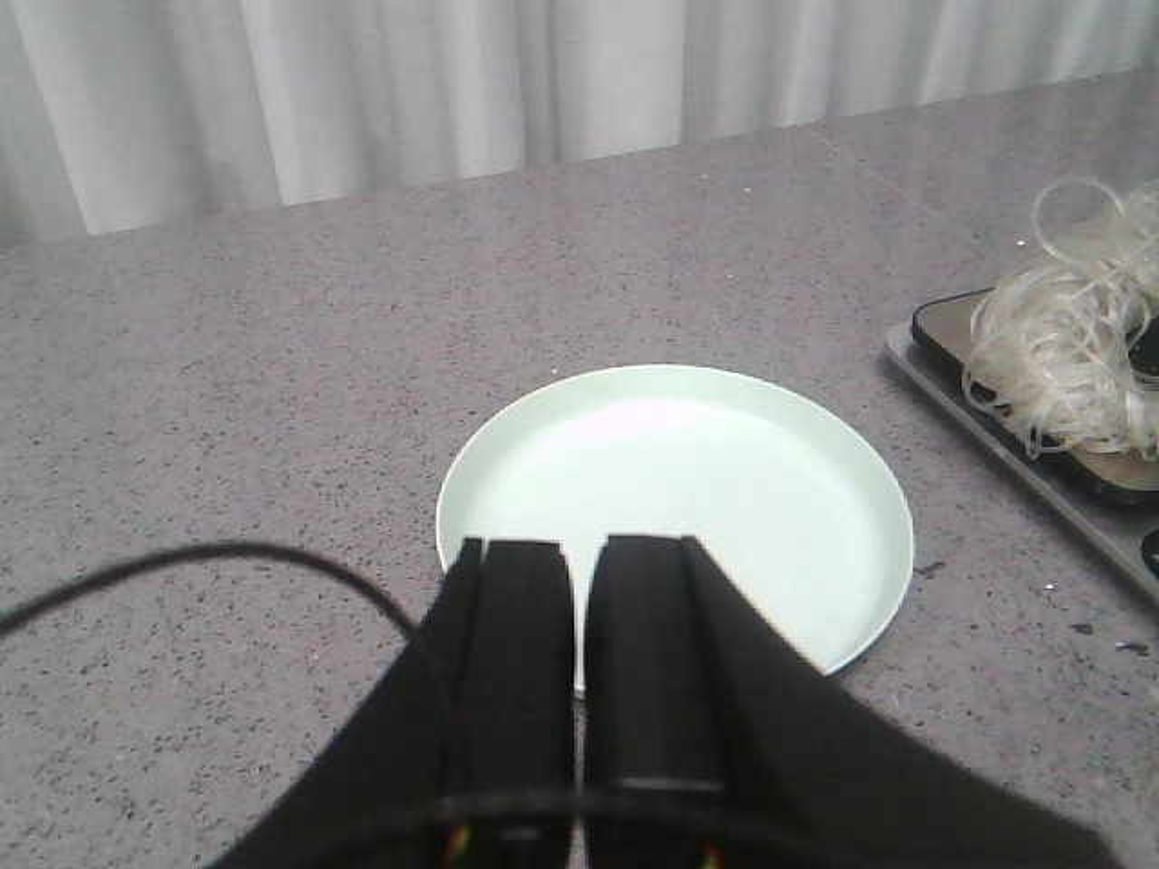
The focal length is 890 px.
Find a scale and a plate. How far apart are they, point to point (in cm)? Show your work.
Scale: at (1105, 493), depth ~ 32.9 cm
Plate: at (710, 453), depth ~ 39.6 cm
Offset across the image ~ 13.5 cm
Depth offset = 39.6 - 32.9 = 6.7 cm
Distance = sqrt(offset across the image**2 + depth offset**2) = sqrt(13.5**2 + 6.7**2) = 15.1 cm
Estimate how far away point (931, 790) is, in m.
0.065
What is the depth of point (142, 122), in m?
0.581
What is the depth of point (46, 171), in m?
0.581
